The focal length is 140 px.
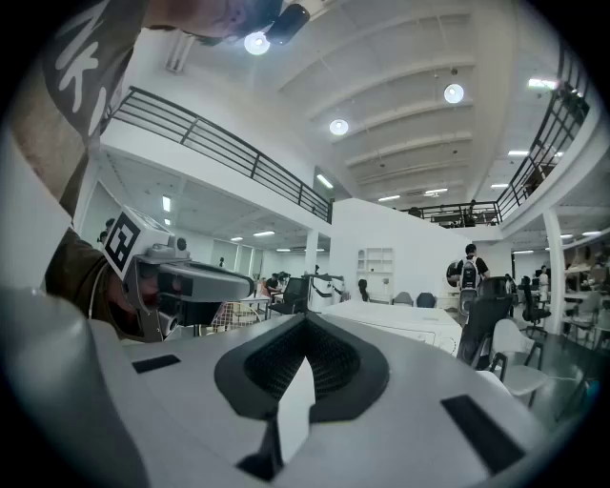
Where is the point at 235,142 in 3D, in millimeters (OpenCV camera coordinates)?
(-1493, -2133, 2521)

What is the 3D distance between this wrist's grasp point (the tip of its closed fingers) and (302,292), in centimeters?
324.8

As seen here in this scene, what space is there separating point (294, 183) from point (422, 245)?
359.8 centimetres

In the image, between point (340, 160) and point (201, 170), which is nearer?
point (201, 170)

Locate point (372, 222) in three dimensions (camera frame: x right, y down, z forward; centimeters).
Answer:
(180.9, -54.5, 370.6)

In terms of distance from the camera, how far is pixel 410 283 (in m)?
2.903

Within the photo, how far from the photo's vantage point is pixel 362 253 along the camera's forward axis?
11.978 ft

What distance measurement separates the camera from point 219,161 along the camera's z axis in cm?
232.4

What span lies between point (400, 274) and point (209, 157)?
15.644 ft

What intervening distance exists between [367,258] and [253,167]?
3.508m

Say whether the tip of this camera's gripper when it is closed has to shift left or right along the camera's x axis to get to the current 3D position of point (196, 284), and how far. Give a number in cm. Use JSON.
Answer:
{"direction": "left", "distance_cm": 10.1}

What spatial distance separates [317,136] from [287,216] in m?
3.141

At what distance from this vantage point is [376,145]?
4166 millimetres

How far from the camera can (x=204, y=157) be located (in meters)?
2.063

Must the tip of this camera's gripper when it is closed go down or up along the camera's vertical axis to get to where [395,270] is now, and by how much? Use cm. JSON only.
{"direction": "down", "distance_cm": 62.4}

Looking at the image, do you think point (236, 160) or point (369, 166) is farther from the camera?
point (369, 166)

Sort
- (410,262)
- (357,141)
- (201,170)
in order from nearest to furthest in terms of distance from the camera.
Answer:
(201,170), (410,262), (357,141)

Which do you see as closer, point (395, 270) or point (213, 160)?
point (213, 160)

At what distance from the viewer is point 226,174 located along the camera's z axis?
238.1 centimetres

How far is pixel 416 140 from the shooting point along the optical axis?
3.429 m

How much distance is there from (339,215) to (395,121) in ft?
11.462

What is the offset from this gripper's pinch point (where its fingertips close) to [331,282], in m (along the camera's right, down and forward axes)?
(0.600, 0.894, 3.181)

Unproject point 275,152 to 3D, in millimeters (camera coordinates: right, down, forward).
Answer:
(-774, -2331, 3305)

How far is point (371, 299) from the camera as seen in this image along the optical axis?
325.1 centimetres

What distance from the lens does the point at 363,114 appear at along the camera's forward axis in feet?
10.670

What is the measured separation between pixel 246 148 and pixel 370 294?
447.9 cm

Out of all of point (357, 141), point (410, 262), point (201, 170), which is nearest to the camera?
point (201, 170)
